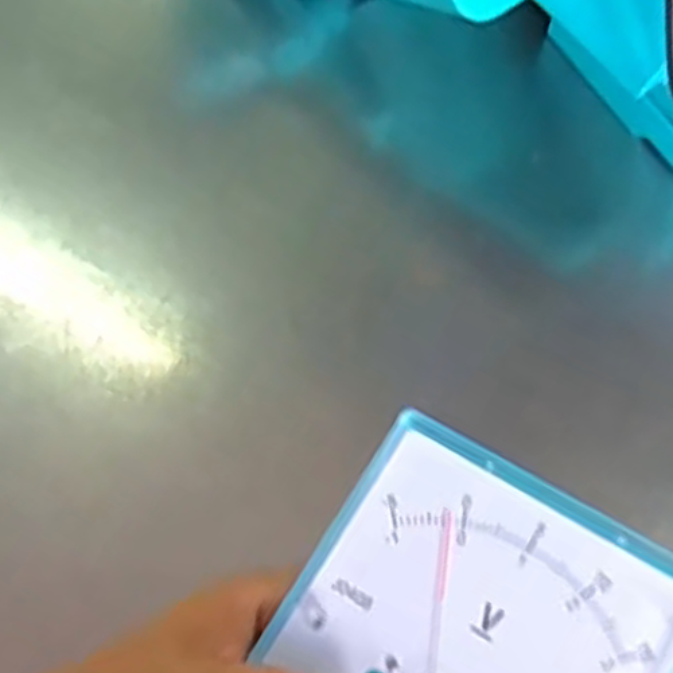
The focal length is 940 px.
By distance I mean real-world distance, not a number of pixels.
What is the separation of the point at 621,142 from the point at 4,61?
308 millimetres

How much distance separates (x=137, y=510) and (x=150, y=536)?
0.012 m

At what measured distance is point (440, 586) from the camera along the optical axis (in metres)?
0.250

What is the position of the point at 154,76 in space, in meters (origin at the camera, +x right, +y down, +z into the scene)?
(-0.089, -0.124, 0.471)

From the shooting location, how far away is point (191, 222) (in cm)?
42.7

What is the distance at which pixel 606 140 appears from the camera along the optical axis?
481mm

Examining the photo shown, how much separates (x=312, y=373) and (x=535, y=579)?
174mm

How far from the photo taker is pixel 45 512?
1.222ft

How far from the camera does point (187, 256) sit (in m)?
0.420

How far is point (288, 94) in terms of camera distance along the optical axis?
1.581ft

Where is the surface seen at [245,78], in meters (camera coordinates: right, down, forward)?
(-0.045, -0.126, 0.483)

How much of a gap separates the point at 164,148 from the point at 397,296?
0.425 ft

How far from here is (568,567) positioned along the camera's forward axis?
25.1 centimetres

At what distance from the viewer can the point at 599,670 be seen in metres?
0.240

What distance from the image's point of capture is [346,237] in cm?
43.6

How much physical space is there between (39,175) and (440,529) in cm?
27.7

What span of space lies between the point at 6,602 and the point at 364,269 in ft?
0.683

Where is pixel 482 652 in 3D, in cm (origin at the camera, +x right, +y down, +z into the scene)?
(3.9, 8.5, 24.3)
